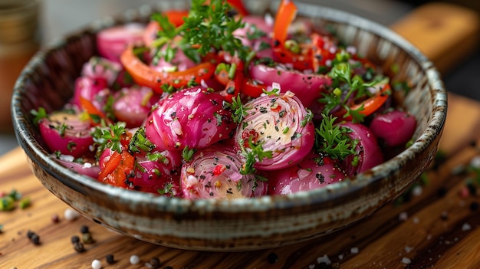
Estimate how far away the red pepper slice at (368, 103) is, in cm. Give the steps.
Edge pixels: (343, 117), (391, 91)
Physical span ~ 2.5 cm
Span in pixels = sqrt((391 - 343)**2 + (117 - 91)**2) = 55 px
Focal length ~ 850 px
Distance from the camera = focal length * physical span / span in pixels = 850 * 2.5 / 55 = 38.6 cm
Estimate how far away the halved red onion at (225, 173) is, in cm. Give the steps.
Edge pixels: (180, 182), (267, 182)
Physical span ~ 3.5 cm
Span in pixels = 267 - 180 = 87 px
Distance from the camera = focal length * physical span / span in pixels = 850 * 3.5 / 87 = 34.2 cm
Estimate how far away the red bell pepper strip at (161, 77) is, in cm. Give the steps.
Edge pixels: (120, 57), (211, 77)
Physical span ~ 4.2 cm
Span in pixels = sqrt((211 - 120)**2 + (77 - 57)**2) = 93 px
Distance from the camera = focal length * physical span / span in pixels = 850 * 4.2 / 93 = 38.4 cm
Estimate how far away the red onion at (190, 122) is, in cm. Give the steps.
Edge pixels: (144, 124), (236, 124)
Physical span ~ 3.8 cm
Span in pixels = 236 - 144 = 92 px
Distance from the camera = focal length * physical span / span in pixels = 850 * 3.8 / 92 = 35.1 cm
